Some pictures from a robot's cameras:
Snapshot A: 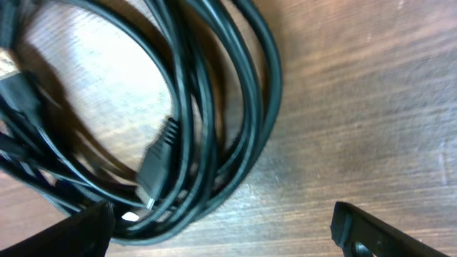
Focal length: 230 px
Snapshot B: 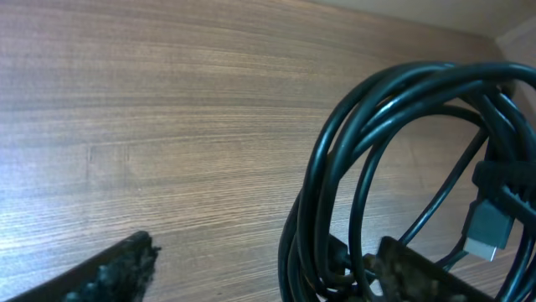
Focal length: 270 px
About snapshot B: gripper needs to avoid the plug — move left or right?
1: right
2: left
2
